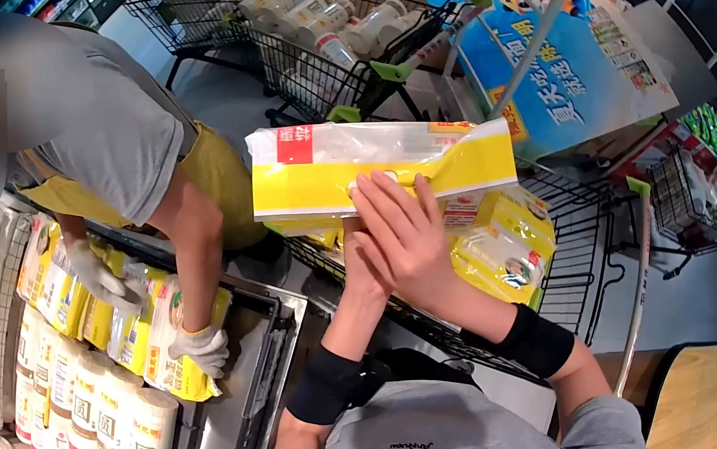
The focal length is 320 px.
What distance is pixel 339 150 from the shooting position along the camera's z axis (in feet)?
0.908

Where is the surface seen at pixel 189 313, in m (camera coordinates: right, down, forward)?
(-0.264, 0.142, 0.430)

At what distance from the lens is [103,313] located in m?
0.542

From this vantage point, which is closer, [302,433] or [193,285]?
[302,433]

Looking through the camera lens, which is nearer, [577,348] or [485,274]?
[577,348]

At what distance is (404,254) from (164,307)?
552 millimetres

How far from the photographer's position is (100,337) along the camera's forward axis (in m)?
0.523

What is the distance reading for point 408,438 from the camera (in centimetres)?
24.1

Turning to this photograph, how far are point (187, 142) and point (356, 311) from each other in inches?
16.12

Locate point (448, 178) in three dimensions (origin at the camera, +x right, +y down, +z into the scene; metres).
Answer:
(0.081, -0.041, 0.273)

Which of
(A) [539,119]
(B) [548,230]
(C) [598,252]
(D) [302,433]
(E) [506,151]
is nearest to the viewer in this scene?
(E) [506,151]

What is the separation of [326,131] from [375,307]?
0.640 ft

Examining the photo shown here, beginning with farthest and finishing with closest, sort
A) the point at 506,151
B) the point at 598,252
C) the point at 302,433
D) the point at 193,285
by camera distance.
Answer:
1. the point at 598,252
2. the point at 193,285
3. the point at 302,433
4. the point at 506,151

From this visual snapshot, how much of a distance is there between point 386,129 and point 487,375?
1.305 m

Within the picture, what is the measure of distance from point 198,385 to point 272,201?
0.481 m

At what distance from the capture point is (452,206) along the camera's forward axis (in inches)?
12.26

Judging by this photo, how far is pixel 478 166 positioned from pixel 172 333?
0.638 m

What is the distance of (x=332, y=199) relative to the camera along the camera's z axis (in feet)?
0.928

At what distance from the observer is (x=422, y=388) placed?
395 mm

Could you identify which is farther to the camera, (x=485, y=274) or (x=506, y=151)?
(x=485, y=274)

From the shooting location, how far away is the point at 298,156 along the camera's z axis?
27.1 centimetres

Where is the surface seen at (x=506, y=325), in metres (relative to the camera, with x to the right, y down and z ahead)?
(0.162, 0.108, 0.302)

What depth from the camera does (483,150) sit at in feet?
0.843
